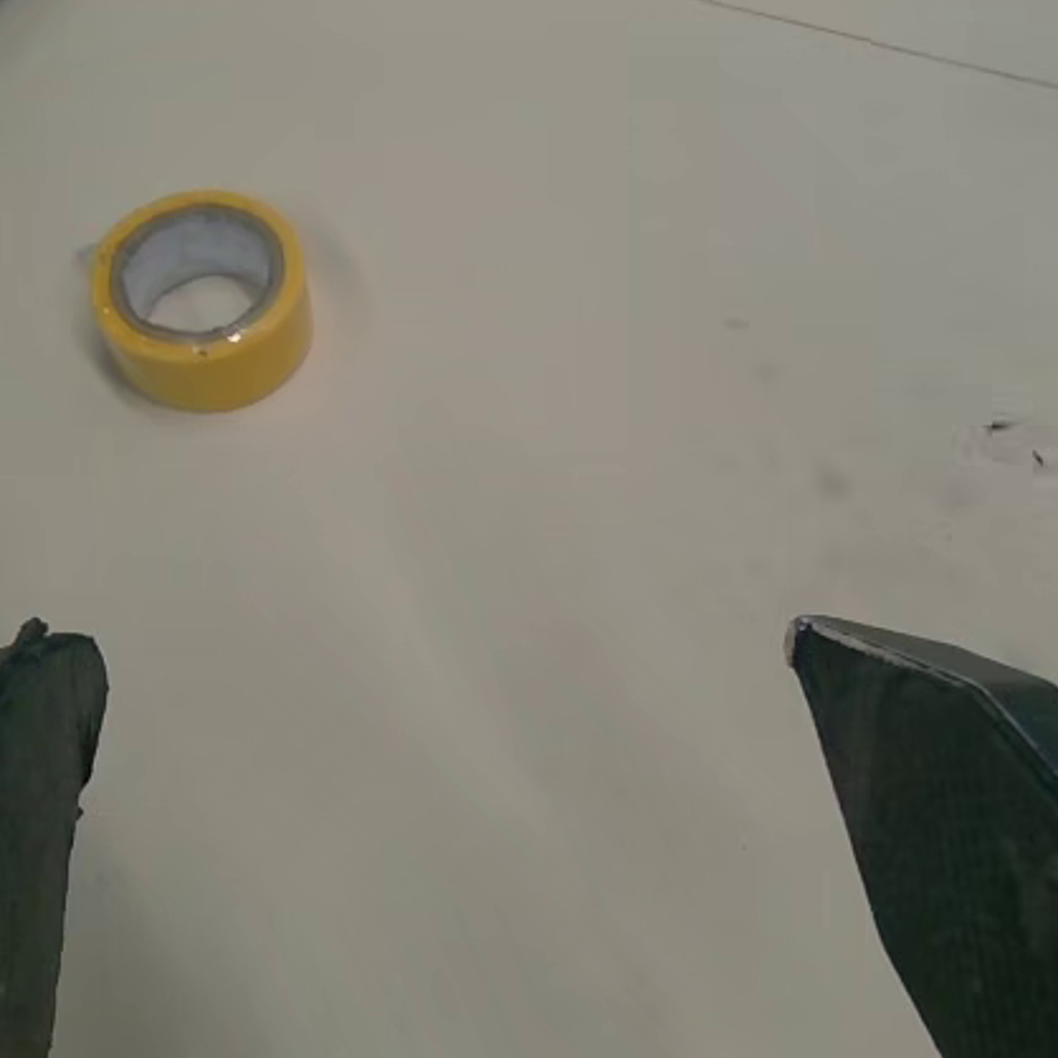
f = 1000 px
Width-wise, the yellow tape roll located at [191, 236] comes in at four centimetres.
